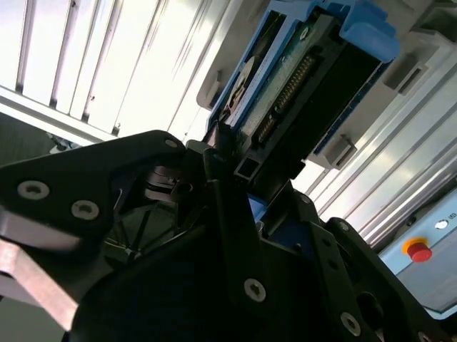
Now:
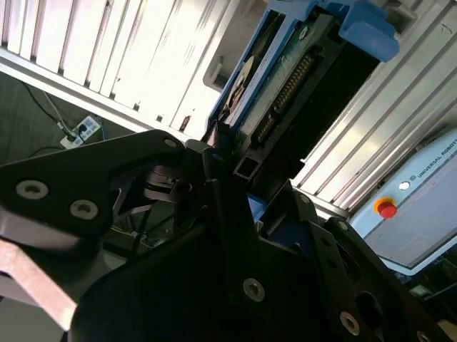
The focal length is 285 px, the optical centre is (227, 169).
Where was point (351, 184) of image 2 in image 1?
[375, 218]
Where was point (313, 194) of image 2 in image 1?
hidden
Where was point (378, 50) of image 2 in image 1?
on the gripper
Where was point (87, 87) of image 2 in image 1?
[53, 107]
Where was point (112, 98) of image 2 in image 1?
[85, 121]
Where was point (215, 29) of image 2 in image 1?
[211, 36]
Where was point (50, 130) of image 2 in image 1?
[39, 139]
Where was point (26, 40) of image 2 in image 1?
out of view
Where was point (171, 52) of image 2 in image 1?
[157, 64]
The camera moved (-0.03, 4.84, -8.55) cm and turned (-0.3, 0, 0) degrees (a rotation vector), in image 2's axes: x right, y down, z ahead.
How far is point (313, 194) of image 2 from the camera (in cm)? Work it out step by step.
Match in image 1: hidden, so can't triangulate
Depth by eye ≈ 54.5 cm
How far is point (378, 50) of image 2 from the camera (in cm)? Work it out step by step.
Match in image 1: it moves with the camera, so can't triangulate
Depth by eye ≈ 8.9 cm
